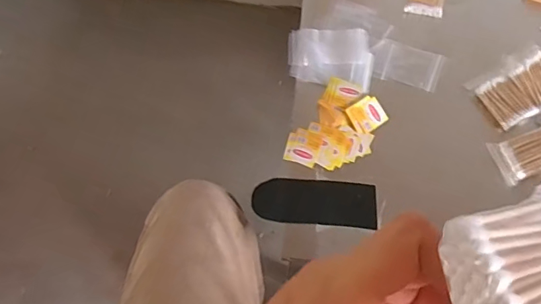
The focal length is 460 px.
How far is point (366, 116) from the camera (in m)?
0.678
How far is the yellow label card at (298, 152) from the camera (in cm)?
66.9
